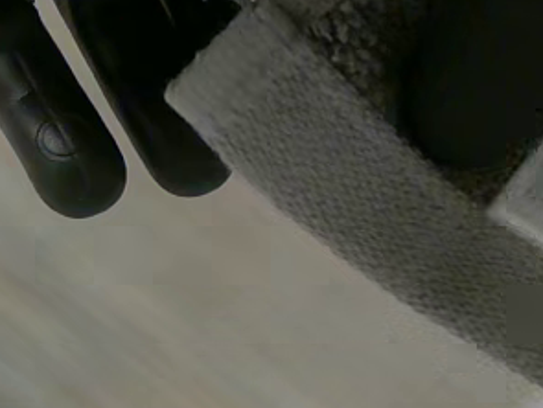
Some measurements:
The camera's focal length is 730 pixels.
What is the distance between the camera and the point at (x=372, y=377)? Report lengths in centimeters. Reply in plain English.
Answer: Its depth is about 53.5 cm.
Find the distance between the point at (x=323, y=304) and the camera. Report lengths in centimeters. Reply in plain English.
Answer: Maybe 53.2 cm.
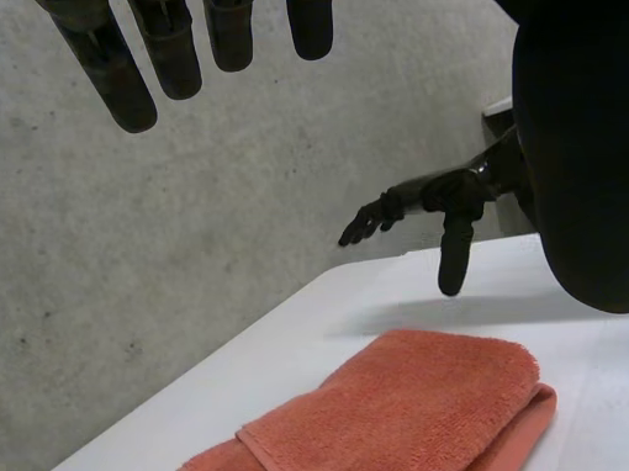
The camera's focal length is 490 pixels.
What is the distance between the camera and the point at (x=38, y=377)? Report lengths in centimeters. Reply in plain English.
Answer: Its depth is about 58.3 cm.
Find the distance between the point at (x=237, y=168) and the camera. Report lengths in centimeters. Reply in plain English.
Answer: Maybe 85.2 cm.
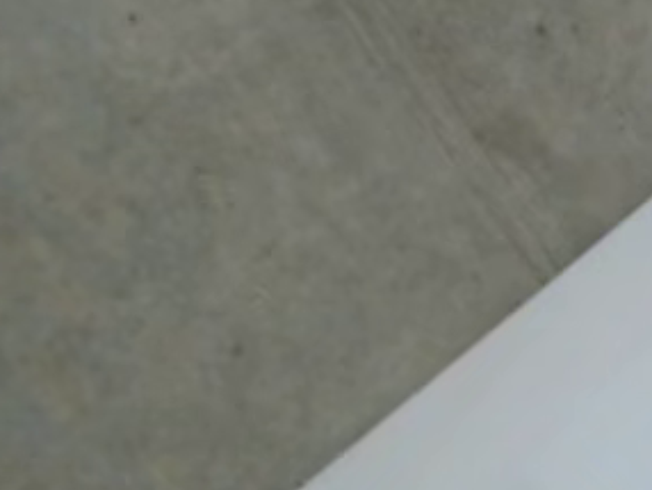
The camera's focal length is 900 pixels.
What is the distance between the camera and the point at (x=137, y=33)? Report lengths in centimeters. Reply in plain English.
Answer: Its depth is about 58.7 cm.
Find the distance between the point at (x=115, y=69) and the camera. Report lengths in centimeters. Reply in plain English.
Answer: Maybe 58.6 cm.
